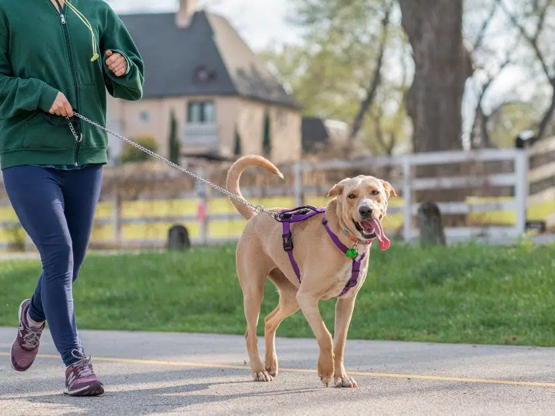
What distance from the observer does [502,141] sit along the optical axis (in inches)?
3095

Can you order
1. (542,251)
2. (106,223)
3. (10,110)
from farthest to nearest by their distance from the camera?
(106,223) → (542,251) → (10,110)

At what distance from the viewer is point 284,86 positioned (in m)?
70.2

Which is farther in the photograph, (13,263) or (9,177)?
(13,263)

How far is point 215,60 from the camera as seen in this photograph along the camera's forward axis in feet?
201

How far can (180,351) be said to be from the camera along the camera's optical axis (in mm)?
7787

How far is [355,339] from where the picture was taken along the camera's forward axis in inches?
342

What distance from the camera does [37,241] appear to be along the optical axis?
553 centimetres

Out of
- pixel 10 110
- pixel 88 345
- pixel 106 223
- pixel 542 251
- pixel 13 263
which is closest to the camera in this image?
pixel 10 110

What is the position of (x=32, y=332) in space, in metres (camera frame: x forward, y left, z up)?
(5.99, 1.51, -0.77)

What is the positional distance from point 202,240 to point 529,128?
159 feet

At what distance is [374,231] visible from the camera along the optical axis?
5.52 metres

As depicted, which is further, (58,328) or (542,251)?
(542,251)

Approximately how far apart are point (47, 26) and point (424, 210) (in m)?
8.78

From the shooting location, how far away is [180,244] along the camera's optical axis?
16.2m

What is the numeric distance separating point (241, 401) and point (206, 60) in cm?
5732

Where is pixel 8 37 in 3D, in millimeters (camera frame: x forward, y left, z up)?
(5557, 1540, 980)

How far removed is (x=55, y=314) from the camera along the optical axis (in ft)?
18.1

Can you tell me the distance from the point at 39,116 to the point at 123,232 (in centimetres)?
1721

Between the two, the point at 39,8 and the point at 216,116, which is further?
the point at 216,116

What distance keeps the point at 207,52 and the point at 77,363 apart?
57179 millimetres

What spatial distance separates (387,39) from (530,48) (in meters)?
7.63

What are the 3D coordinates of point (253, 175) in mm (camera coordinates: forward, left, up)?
(20195, 491, 675)
